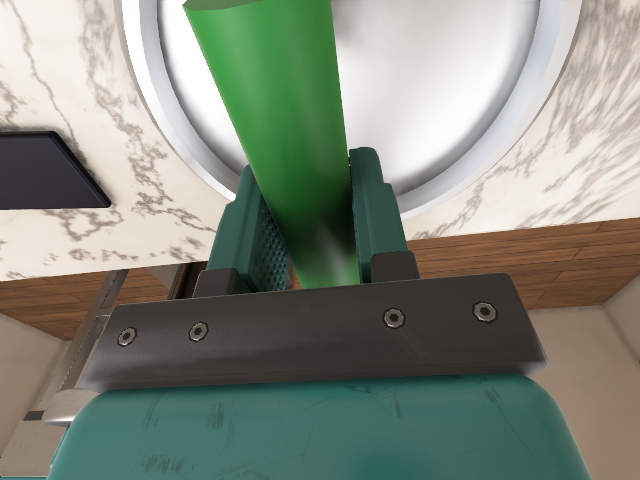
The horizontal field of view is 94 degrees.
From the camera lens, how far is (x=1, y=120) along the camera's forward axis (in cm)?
28.4

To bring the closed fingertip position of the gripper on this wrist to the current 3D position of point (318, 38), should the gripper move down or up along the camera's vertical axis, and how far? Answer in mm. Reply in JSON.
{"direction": "up", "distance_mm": 21}

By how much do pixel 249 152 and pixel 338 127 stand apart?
2.5 centimetres

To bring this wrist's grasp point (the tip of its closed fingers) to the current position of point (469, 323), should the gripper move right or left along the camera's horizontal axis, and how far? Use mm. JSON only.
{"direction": "right", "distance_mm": 31}

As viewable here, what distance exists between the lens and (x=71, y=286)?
2.042m

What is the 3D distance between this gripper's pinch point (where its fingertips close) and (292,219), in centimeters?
3.5

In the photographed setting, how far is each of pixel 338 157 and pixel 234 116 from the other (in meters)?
0.030

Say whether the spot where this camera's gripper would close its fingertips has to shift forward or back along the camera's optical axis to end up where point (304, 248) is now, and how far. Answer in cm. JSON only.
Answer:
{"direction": "back", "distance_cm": 1.9}

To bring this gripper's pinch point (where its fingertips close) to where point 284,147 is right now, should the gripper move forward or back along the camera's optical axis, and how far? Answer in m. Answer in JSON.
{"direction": "back", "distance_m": 0.052}

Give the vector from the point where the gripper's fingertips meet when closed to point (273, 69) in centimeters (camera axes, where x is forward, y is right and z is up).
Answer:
(-6.7, -0.8, 1.4)

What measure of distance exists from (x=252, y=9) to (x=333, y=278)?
94 millimetres

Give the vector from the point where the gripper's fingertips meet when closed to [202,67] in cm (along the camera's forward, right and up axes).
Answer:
(11.4, -9.4, 11.9)

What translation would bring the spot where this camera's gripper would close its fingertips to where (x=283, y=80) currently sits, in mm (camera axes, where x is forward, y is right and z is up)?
(-65, -6, 13)

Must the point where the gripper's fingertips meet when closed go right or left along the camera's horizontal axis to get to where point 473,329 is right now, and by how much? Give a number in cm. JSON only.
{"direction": "right", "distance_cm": 3.1}

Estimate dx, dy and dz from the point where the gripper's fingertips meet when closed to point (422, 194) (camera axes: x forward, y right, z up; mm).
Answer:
(202, 115, 29)

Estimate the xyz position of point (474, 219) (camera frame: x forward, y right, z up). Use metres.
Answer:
(0.391, 0.201, 0.027)

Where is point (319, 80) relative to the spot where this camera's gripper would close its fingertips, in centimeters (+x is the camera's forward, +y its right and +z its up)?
(-6.1, 0.2, 1.5)

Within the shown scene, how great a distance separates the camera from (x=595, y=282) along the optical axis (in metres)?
1.992

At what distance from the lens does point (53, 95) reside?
265 millimetres

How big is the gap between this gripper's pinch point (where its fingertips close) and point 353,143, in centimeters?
18.8
